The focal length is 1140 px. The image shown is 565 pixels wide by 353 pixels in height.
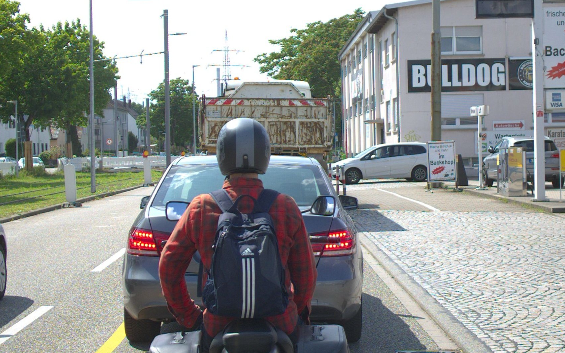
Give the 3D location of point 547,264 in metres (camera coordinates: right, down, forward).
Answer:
(3.23, 1.06, 13.89)

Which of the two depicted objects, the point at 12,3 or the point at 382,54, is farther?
the point at 382,54

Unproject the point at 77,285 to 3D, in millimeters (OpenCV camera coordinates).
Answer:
(-2285, 1212, 12736)

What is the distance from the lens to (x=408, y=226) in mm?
21272

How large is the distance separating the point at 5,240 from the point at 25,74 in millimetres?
61881

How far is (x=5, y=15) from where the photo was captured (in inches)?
2297

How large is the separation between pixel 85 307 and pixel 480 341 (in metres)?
4.01

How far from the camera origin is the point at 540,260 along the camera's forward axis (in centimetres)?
1456

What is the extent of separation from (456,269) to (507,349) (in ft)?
17.8

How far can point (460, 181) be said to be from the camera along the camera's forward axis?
34.3 metres

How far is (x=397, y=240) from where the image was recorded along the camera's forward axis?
1842 cm

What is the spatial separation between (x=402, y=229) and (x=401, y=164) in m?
25.9

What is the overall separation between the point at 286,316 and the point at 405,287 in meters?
8.28

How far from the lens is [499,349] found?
861 centimetres

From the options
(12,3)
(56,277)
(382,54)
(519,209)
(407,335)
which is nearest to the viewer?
(407,335)

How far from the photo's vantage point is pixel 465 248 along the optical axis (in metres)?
16.6

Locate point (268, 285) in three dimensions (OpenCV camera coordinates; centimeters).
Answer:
(-6, 44, 457)

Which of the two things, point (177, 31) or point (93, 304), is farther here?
point (177, 31)

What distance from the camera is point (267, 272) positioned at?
15.1ft

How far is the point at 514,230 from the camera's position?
19.1m

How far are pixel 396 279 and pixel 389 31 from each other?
1791 inches

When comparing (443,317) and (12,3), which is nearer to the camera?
(443,317)

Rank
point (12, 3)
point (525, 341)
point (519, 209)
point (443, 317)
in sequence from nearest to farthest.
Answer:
point (525, 341)
point (443, 317)
point (519, 209)
point (12, 3)
